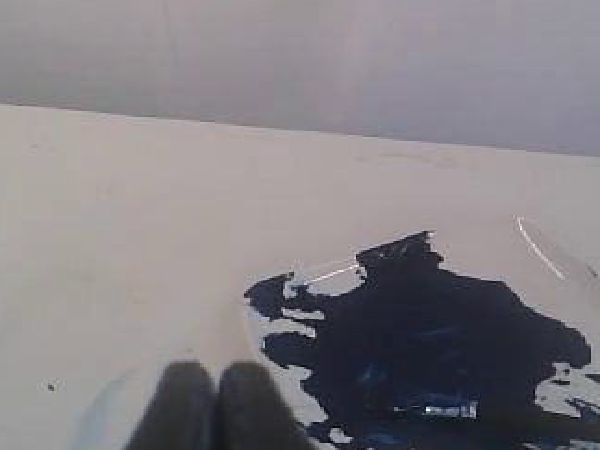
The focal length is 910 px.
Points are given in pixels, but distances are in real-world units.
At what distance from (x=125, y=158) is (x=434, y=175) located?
0.291 meters

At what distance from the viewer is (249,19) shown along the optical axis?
0.909 meters

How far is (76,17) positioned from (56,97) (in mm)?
119

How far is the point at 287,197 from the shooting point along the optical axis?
78.2 centimetres

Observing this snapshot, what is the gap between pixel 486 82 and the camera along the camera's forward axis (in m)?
0.855

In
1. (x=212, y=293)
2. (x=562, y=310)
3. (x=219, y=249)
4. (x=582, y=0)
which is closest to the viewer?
(x=562, y=310)

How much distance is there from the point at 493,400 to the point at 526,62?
1.210 feet

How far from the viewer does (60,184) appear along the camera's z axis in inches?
32.86

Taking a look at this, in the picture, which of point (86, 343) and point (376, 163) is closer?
point (86, 343)

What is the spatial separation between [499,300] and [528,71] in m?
0.276

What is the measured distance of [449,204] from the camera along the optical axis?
753 mm

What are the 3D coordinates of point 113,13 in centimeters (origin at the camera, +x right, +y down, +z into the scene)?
(-20.0, -22.7, 96.0)

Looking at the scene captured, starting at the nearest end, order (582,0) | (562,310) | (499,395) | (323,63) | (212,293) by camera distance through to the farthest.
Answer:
(499,395), (562,310), (212,293), (582,0), (323,63)

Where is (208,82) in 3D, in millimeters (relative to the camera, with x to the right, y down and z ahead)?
(-99, -154, 976)

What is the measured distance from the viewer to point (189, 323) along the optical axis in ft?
2.152

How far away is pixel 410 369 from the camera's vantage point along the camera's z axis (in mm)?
596

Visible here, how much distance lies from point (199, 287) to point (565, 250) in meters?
0.262

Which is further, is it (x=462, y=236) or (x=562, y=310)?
(x=462, y=236)

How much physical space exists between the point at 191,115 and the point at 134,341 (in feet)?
1.380

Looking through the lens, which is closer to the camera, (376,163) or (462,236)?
(462,236)

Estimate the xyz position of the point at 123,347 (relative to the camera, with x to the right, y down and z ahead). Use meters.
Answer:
(-0.125, 0.087, 0.640)

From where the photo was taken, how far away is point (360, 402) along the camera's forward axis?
1.886 ft

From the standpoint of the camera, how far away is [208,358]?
2.053 ft
